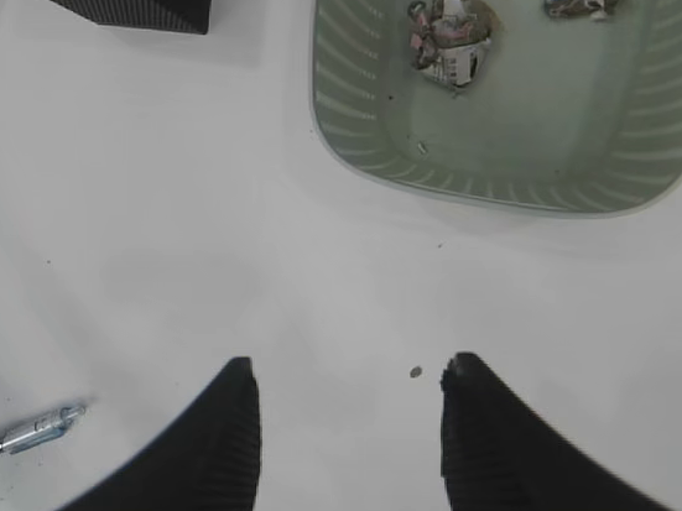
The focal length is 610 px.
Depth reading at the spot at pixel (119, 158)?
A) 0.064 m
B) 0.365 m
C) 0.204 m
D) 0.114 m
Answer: B
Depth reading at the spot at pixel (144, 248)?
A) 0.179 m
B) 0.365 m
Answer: B
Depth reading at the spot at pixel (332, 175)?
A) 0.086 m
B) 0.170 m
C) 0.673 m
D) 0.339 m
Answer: D
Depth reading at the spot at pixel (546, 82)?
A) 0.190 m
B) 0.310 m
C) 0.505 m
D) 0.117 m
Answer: B
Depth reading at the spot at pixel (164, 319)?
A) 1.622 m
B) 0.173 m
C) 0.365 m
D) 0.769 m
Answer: C
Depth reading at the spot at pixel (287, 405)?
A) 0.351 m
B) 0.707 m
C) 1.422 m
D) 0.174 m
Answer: A
